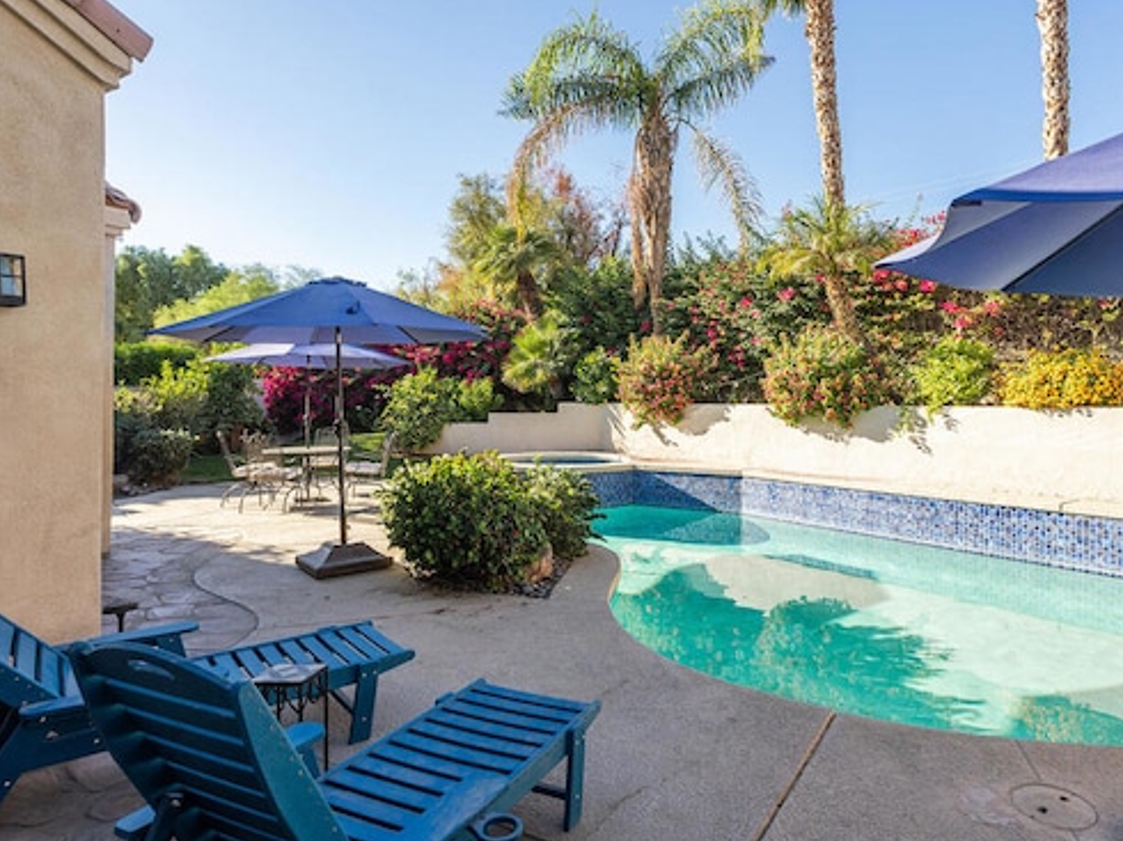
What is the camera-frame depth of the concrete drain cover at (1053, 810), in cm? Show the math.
Edge pixels: (1010, 792), (1097, 821)
True size across the view ~ 35.0 cm
Apparent size = sqrt((1097 - 1010)**2 + (821 - 792)**2) = 92 px
Focal length ~ 720 px
Distance from the camera = focal length * true size / apparent size = 720 * 35.0 / 92 = 273.9 cm
